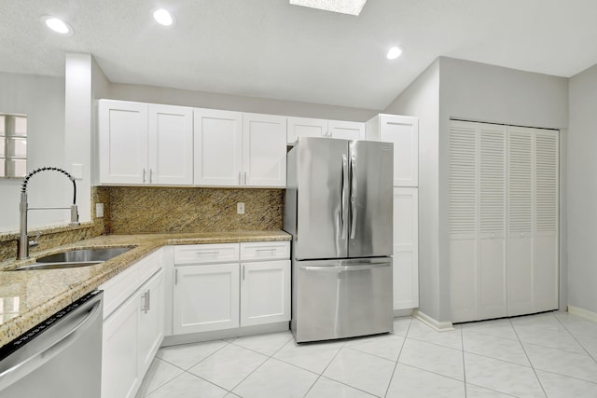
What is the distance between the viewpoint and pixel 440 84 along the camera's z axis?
8.65 ft

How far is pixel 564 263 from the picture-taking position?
3.07m

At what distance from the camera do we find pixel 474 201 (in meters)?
2.78

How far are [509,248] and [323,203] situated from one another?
2.19m

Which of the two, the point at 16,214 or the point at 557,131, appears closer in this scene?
the point at 16,214

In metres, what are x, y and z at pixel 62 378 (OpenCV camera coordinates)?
(-0.77, 0.59, 0.87)

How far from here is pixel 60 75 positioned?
2.51 m

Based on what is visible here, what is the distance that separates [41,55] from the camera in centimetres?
228

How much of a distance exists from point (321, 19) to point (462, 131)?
1.78 m

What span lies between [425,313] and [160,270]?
8.48ft

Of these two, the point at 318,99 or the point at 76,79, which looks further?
the point at 318,99

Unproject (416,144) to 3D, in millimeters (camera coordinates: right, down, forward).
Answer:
(1277, -596, 2895)

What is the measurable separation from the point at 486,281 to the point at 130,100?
13.8 feet

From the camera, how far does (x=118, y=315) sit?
137 cm

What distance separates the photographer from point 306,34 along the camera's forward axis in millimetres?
2352

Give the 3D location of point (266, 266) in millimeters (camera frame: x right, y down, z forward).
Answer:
(-300, 626, 2492)

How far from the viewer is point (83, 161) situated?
236 cm

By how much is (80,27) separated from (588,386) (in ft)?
14.7

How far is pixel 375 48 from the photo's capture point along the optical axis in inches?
100.0

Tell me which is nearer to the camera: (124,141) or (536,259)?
(124,141)

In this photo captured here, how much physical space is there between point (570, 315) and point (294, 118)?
3.74 metres
